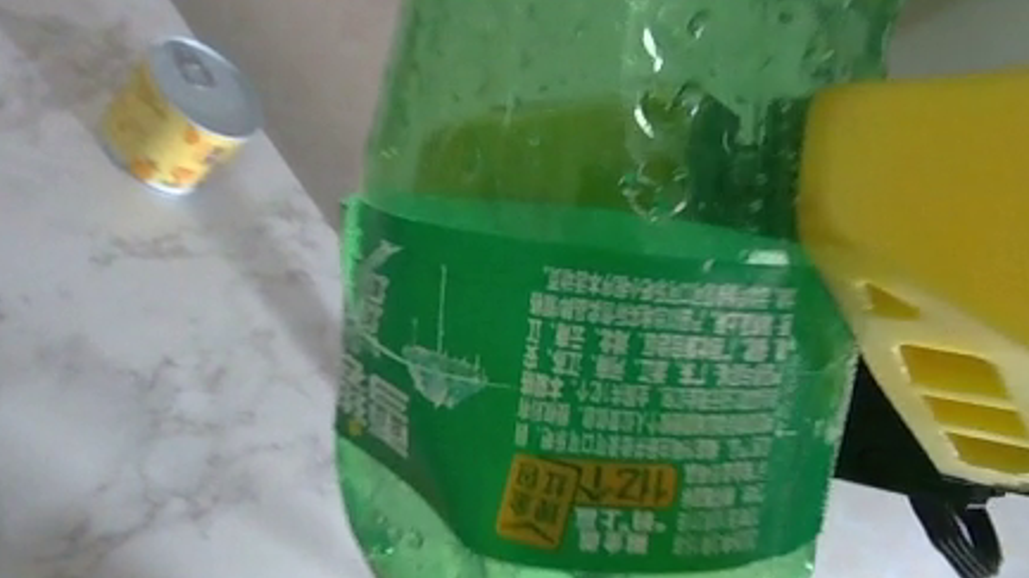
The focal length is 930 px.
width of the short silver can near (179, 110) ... 9.6 centimetres
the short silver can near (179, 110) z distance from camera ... 53.2 centimetres
